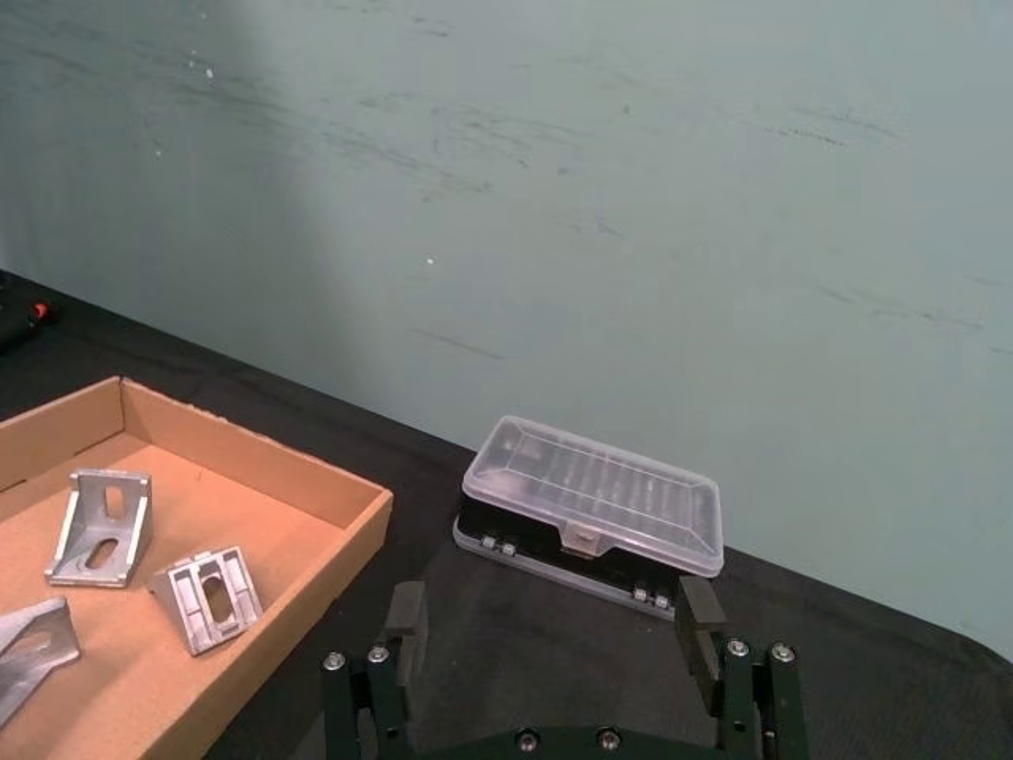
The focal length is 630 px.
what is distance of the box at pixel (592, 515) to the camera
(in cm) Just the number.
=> 36.3
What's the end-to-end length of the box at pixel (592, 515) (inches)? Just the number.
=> 6.1
